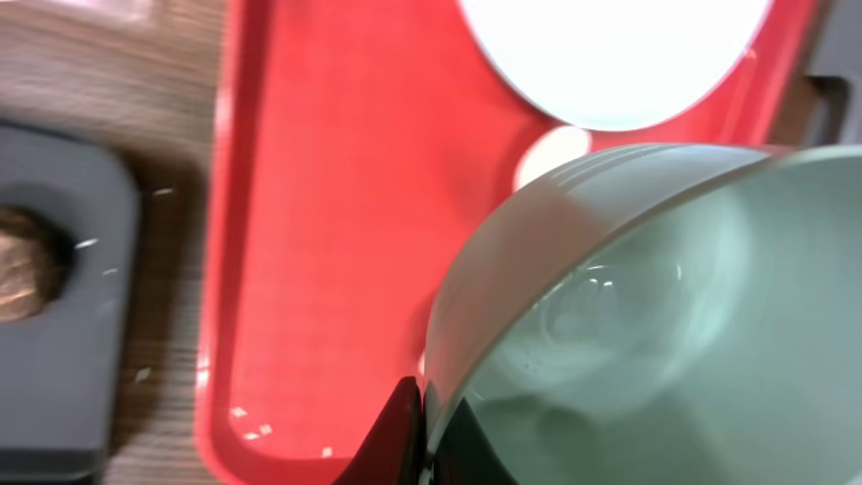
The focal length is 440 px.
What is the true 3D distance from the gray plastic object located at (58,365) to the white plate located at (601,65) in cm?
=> A string stretched from the gray plastic object located at (58,365) to the white plate located at (601,65) would measure 30.5 cm.
